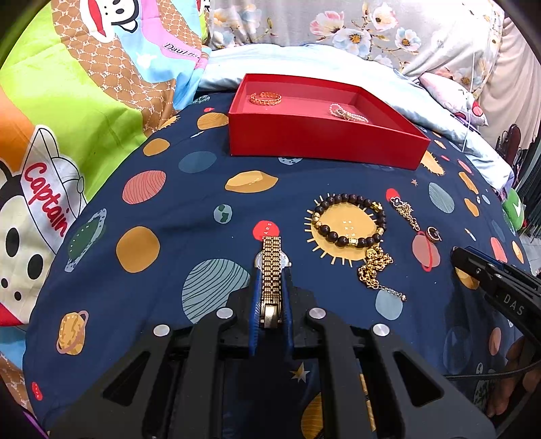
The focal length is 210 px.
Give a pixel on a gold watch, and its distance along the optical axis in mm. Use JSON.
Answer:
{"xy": [271, 270], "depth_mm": 125}

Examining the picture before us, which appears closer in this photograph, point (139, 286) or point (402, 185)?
point (139, 286)

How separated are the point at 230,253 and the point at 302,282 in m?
0.051

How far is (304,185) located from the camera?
7.27 inches

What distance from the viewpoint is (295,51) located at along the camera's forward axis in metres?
0.778

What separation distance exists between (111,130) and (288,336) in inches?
11.17

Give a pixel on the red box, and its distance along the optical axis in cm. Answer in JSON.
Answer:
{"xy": [321, 141], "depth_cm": 19.8}

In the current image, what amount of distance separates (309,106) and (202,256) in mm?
325

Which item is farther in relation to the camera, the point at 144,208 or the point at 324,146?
the point at 324,146

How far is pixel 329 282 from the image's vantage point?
12.9 centimetres

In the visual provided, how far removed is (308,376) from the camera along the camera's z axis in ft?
0.288

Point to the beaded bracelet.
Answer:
(350, 219)

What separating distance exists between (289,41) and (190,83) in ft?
2.925

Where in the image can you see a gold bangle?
[265, 98]

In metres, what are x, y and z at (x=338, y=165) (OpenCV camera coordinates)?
(0.073, -0.058, 0.212)

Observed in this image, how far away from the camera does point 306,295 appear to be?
0.093m

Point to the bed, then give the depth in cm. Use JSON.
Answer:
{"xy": [189, 209], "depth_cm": 15.6}

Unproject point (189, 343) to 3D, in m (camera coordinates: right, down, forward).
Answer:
(-0.031, 0.046, 0.063)

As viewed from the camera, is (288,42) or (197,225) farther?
(288,42)

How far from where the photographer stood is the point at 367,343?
6.1cm

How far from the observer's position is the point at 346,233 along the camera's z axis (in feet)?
0.512

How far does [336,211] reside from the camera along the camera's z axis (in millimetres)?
171
